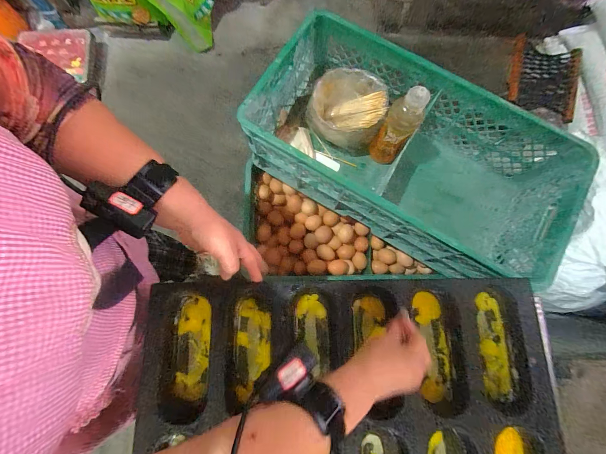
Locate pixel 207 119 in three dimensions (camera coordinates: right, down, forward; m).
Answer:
(-0.503, -0.566, 1.429)

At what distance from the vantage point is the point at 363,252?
73.4 centimetres

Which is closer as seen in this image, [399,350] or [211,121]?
[399,350]

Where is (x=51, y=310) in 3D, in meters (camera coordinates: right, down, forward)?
(-0.179, 0.059, 0.192)

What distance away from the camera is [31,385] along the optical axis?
0.177 m

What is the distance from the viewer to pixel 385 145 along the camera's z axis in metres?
0.632

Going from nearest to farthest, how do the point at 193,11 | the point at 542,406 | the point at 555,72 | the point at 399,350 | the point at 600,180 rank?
the point at 399,350 → the point at 542,406 → the point at 600,180 → the point at 555,72 → the point at 193,11

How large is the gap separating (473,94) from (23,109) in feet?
2.318

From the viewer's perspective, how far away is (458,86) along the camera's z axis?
56.7 centimetres

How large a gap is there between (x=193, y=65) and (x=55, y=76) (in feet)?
4.504

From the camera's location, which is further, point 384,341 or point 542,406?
point 542,406

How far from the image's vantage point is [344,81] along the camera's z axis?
656mm

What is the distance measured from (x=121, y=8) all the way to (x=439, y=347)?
1740mm

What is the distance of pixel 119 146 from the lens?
30.4 cm

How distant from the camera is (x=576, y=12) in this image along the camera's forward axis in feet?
3.839

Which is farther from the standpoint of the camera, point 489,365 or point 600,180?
point 600,180

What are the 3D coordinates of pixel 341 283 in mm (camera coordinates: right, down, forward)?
(60, 89, 428)

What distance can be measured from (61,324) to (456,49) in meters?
2.032

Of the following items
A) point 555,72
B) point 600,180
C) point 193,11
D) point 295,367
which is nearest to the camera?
point 295,367

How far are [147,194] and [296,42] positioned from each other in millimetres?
478

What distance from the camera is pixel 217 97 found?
1.414 metres

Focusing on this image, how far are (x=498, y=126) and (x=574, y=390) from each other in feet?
1.710

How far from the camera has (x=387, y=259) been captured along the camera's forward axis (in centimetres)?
71.5
